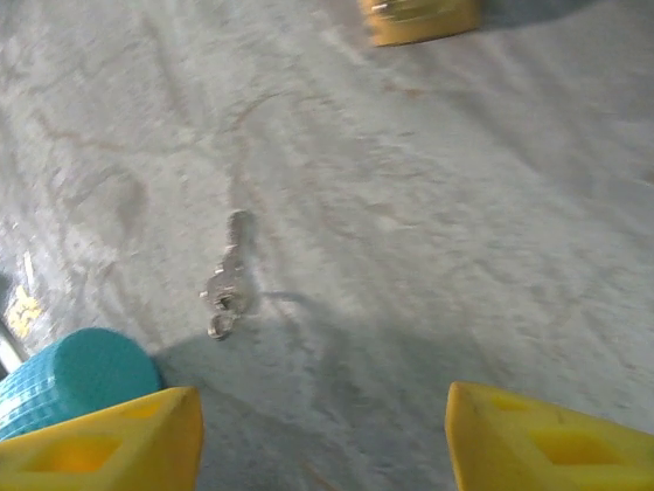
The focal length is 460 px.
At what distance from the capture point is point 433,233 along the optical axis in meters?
0.132

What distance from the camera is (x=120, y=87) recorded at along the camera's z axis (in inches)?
6.57

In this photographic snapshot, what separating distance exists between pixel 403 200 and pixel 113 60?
122 mm

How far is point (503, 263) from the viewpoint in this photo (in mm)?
126

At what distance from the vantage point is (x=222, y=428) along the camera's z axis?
0.154 meters

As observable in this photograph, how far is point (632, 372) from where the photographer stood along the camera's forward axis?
11.7cm

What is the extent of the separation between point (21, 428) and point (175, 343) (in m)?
0.050

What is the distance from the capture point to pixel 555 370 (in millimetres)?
122

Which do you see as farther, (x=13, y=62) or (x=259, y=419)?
(x=13, y=62)

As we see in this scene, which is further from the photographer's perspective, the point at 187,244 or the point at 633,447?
the point at 187,244

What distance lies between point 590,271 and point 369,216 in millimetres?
61

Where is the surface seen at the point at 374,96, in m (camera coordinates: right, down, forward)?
(0.014, -0.045, 0.137)

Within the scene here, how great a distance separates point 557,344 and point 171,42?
0.158 meters

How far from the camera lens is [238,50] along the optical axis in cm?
15.1

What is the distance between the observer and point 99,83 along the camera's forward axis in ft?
0.558

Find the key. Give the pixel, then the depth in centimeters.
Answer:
(227, 282), 15.3 centimeters

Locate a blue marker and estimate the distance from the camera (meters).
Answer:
(51, 389), 0.123 meters

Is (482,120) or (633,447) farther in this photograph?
(482,120)

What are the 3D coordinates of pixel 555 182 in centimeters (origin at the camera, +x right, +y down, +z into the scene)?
(6.1, -1.7, 12.2)

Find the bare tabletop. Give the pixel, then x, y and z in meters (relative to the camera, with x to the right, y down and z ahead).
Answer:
(506, 247), at (0.049, 0.000, 0.126)
